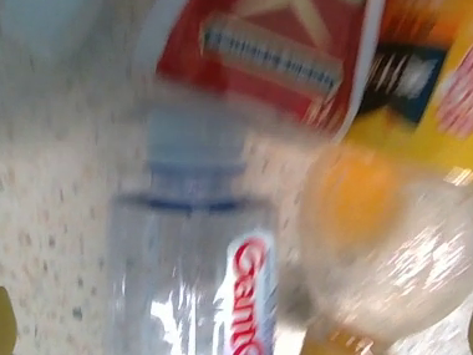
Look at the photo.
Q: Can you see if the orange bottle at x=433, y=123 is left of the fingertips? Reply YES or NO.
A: NO.
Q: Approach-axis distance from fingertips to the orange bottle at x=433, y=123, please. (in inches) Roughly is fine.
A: 2
